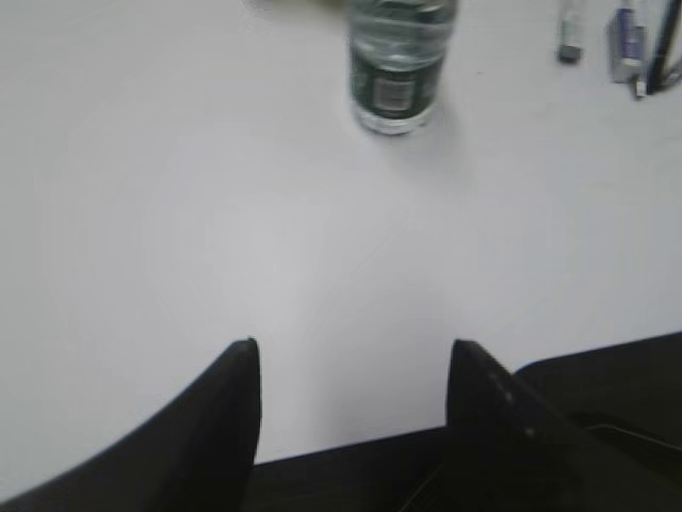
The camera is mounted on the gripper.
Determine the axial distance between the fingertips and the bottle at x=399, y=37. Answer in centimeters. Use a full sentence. The forward offset of the bottle at x=399, y=37 from the gripper's fingertips along the tool axis is 17.9 centimeters.
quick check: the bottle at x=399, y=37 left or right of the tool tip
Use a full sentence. To line up with the bottle at x=399, y=37, the gripper must shift right.
